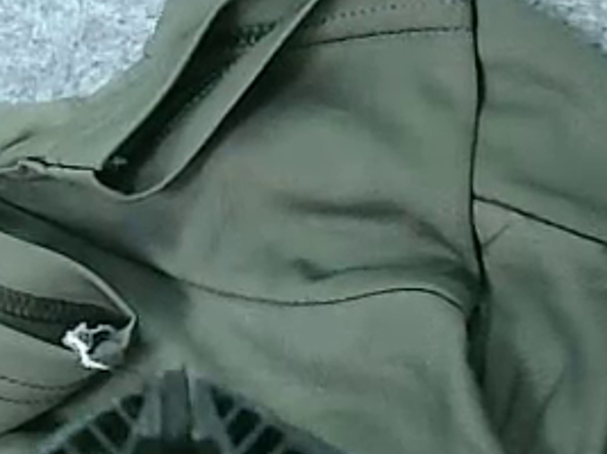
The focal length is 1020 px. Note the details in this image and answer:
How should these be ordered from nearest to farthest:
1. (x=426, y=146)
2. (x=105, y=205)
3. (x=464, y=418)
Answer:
(x=464, y=418), (x=426, y=146), (x=105, y=205)

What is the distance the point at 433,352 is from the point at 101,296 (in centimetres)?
8.0

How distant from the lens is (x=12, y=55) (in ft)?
0.951

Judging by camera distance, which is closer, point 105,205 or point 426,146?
point 426,146

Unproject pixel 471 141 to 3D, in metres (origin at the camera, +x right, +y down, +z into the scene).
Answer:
(0.037, -0.019, 0.227)

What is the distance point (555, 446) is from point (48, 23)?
177 millimetres

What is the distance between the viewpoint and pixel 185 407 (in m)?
0.125

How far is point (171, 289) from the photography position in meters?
0.253

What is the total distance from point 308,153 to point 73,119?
6.7cm

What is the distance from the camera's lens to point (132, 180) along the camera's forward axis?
249mm

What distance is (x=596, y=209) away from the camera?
21.7 centimetres

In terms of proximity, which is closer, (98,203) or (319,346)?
(319,346)

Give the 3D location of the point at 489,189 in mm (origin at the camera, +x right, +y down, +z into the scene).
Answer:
(40, -8, 223)

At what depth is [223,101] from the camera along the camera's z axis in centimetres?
24.1

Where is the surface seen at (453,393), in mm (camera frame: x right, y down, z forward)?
(30, 34, 209)

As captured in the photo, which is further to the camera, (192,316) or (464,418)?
(192,316)

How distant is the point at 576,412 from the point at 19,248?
5.13 inches

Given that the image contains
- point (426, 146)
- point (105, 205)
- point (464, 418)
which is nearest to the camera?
point (464, 418)

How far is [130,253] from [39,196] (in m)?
0.029

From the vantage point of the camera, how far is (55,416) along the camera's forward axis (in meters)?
0.250

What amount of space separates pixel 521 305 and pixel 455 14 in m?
0.066

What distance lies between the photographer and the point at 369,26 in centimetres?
23.8

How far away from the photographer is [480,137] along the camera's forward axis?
0.747ft
